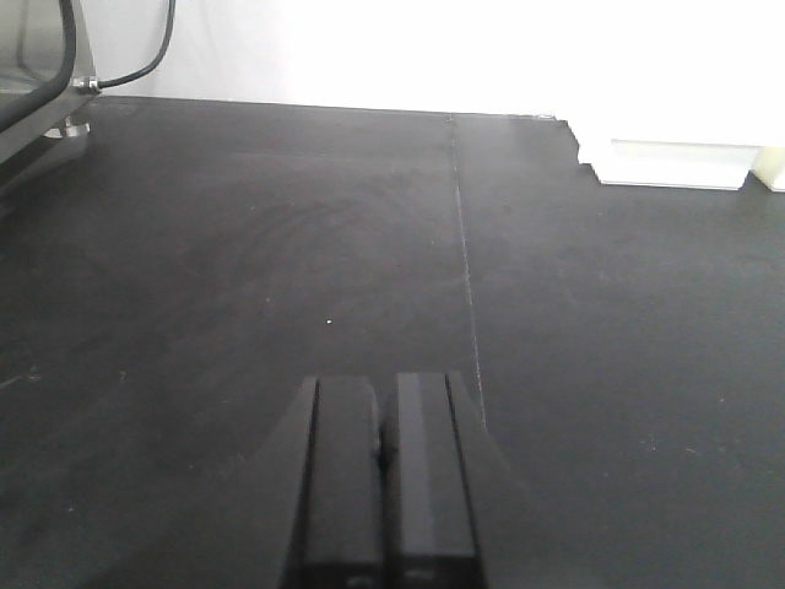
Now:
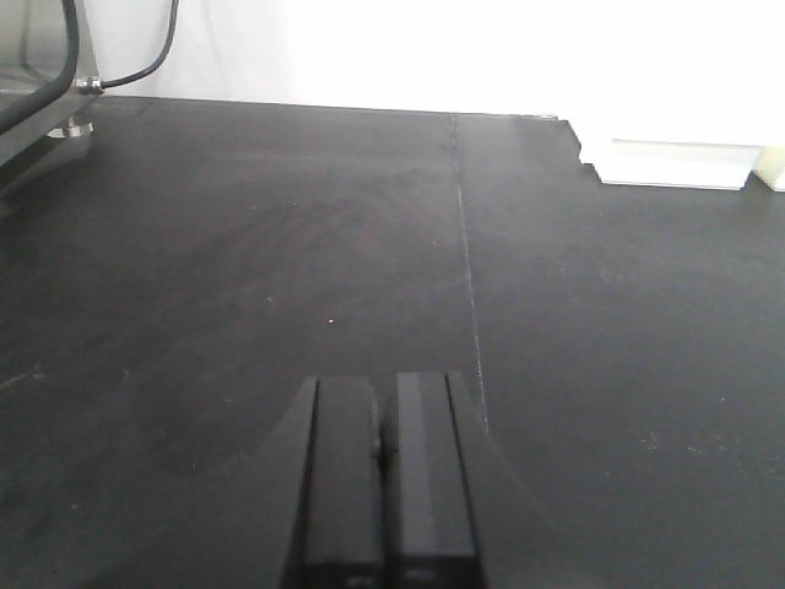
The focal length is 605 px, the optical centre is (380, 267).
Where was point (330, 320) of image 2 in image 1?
[329, 321]
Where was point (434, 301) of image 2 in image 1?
[433, 301]
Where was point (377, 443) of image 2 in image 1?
on the gripper
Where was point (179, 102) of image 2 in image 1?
[177, 102]
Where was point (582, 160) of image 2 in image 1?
[580, 160]
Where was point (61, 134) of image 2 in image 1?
[58, 134]
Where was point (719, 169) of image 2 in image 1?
[717, 170]
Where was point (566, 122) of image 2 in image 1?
[564, 122]
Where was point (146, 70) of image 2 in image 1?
[143, 70]
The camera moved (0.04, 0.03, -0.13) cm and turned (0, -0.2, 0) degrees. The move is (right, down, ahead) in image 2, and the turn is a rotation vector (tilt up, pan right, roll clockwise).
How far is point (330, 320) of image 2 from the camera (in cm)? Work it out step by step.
Match in image 1: (329, 321)
Lens distortion: small
With the camera's turn undone = (329, 321) rotated by (0, 0.2, 0) degrees = (331, 321)
Parallax in x = 331 - 330 = 1 px, too small to triangulate
Depth ~ 39.0 cm
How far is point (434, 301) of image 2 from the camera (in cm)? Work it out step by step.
Match in image 1: (433, 301)
Lens distortion: small
With the camera's turn undone = (433, 301) rotated by (0, 0.2, 0) degrees = (435, 301)
Parallax in x = 435 - 434 = 1 px, too small to triangulate
Depth ~ 41.2 cm
